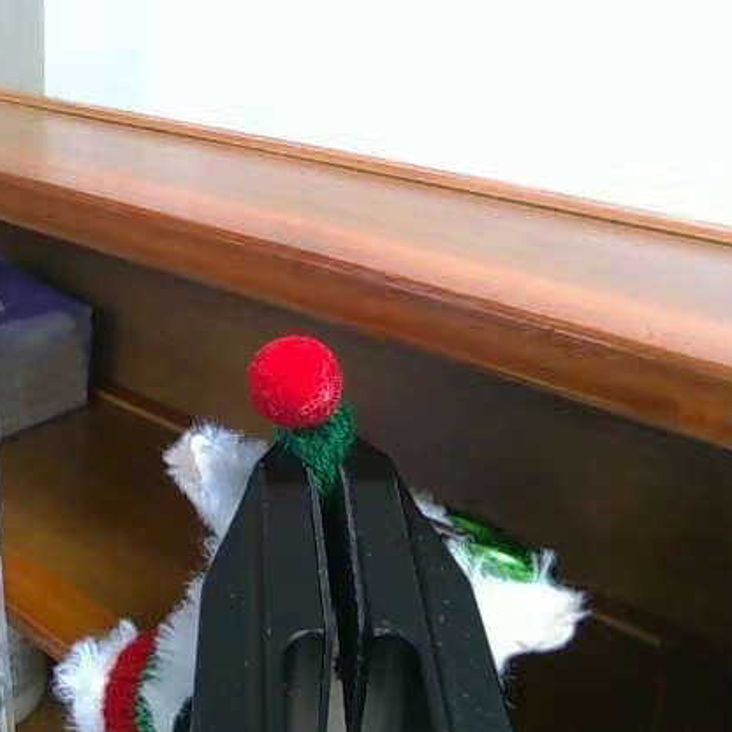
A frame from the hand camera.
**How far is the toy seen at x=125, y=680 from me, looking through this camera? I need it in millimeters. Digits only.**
122

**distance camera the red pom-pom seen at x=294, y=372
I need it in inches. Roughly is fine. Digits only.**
4

